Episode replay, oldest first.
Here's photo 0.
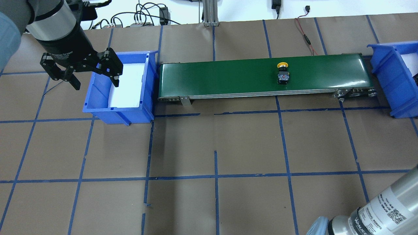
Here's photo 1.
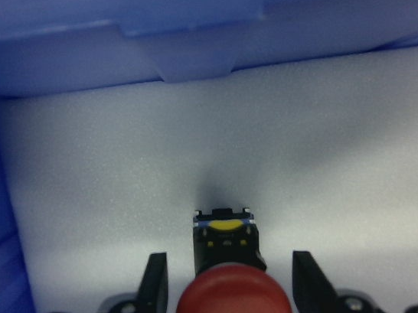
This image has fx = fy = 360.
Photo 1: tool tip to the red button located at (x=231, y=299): 4.7 cm
